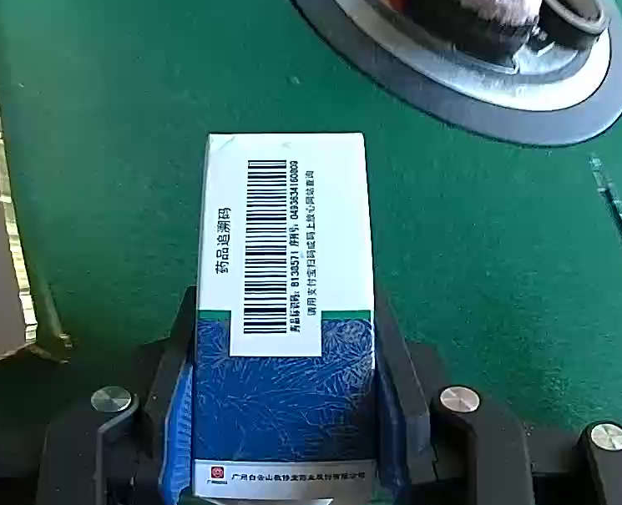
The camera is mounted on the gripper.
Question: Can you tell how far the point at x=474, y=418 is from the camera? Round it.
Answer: The point at x=474, y=418 sits about 0.08 meters away.

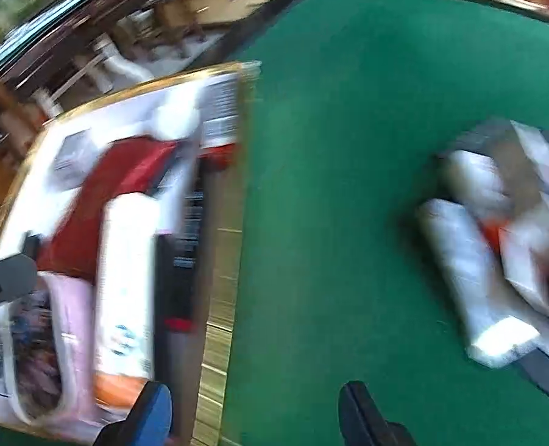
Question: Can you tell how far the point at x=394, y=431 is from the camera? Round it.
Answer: The point at x=394, y=431 sits about 0.08 meters away.

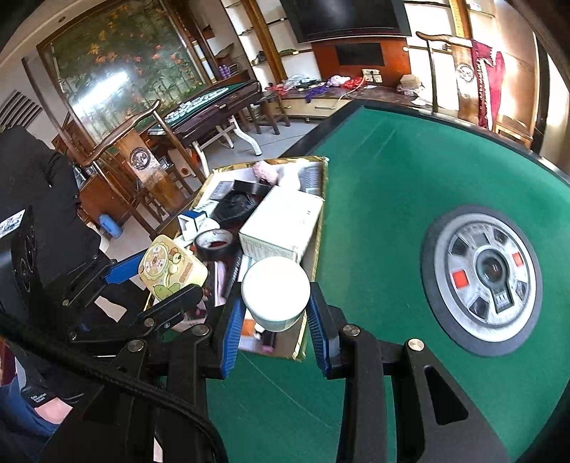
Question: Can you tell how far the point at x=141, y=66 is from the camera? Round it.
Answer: The point at x=141, y=66 sits about 1.77 meters away.

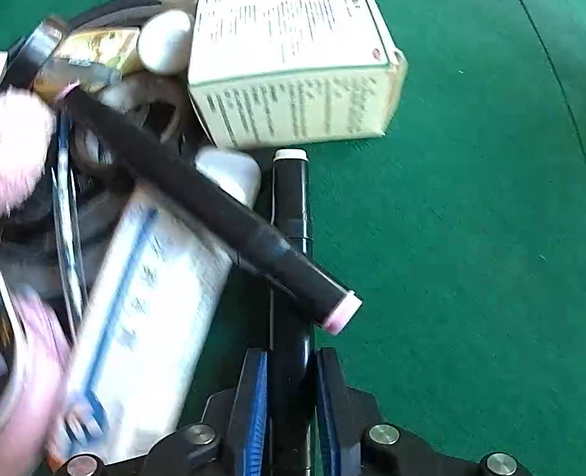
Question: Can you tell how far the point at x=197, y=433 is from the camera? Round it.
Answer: The point at x=197, y=433 sits about 0.07 meters away.

